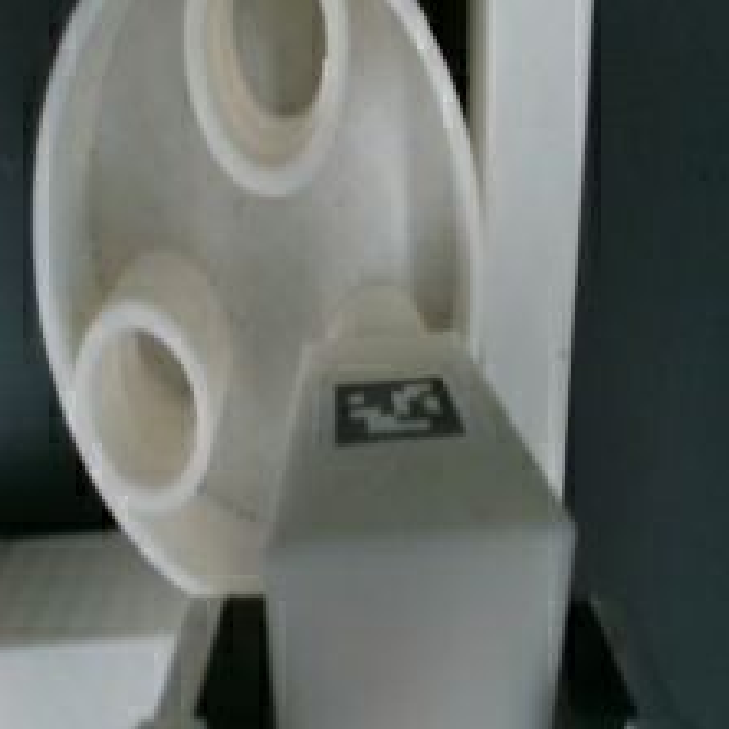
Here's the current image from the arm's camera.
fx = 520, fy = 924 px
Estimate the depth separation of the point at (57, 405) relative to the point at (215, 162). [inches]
1.1 inches

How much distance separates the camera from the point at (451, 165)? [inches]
4.9 inches

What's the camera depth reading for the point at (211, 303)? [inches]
5.4 inches

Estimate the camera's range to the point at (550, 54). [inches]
4.2 inches

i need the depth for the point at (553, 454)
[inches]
5.0 inches

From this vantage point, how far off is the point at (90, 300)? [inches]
5.3 inches

